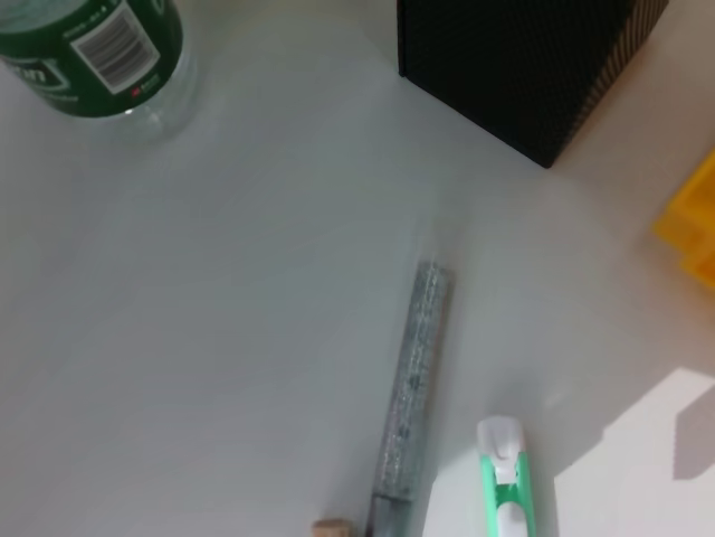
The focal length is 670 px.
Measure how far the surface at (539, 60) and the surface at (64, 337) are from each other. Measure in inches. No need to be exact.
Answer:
It's about 7 in.
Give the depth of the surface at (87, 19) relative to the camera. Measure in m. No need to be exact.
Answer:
Its depth is about 0.20 m.
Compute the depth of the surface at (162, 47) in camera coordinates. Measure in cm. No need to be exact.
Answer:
Maybe 23 cm.
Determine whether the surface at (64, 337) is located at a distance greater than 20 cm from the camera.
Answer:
yes
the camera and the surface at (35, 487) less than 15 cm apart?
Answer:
no
